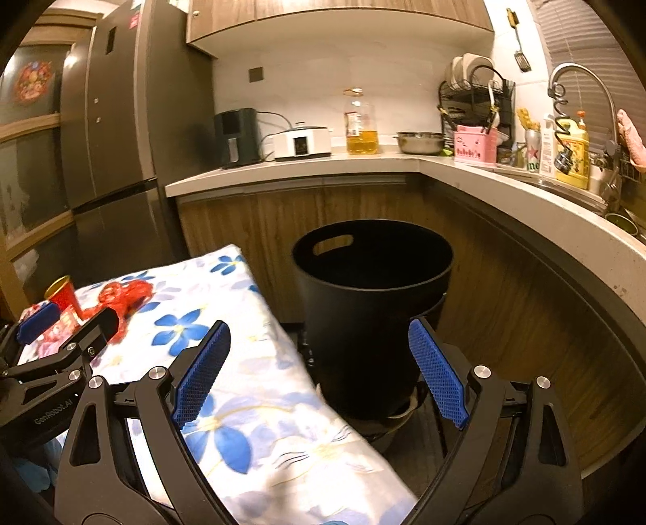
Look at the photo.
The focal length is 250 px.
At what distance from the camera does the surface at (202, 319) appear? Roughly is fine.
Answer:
13 inches
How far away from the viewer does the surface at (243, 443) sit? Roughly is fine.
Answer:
6 inches
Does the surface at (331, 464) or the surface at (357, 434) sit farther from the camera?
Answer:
the surface at (357, 434)
